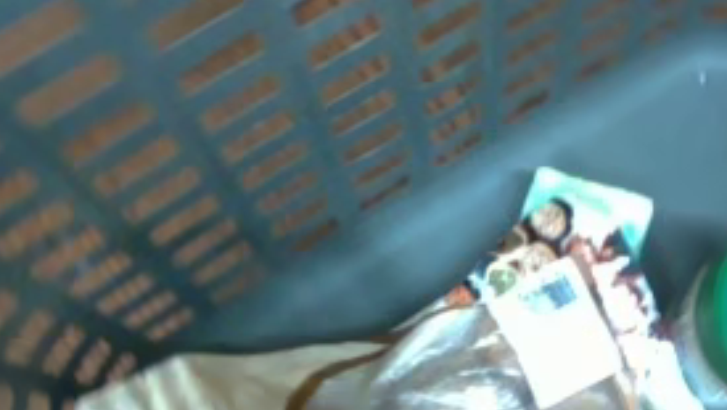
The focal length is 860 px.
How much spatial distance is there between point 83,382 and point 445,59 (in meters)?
0.183

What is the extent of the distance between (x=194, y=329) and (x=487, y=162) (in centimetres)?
14.8

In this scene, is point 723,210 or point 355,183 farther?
point 723,210

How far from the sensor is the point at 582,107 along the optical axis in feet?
1.291

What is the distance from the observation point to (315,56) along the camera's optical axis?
26.6 centimetres

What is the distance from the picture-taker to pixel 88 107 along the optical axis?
0.229 metres

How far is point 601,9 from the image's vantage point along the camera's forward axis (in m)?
0.337

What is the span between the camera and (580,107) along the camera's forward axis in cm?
39.3

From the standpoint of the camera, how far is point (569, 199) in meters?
0.361

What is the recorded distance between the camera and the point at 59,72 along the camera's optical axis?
0.214 m

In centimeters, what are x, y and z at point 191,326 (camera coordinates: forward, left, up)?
(37.0, 7.3, -5.3)

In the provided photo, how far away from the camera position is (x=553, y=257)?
1.104 ft

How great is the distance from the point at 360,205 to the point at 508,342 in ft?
0.283

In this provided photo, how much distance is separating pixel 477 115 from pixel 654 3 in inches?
3.37

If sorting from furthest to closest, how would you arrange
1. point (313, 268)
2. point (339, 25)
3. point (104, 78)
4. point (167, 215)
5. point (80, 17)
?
point (313, 268) → point (167, 215) → point (339, 25) → point (104, 78) → point (80, 17)

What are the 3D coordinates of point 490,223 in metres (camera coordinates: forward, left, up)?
(0.387, -0.058, -0.009)

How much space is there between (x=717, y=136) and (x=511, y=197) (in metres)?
0.101

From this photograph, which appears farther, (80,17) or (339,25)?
(339,25)

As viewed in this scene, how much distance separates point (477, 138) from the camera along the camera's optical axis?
0.371 metres

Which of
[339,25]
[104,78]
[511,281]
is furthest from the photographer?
[511,281]

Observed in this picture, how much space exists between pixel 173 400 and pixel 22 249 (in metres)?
0.090

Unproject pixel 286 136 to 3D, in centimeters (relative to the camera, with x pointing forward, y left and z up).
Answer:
(29.4, 2.5, 2.2)

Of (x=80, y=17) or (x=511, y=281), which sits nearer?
(x=80, y=17)
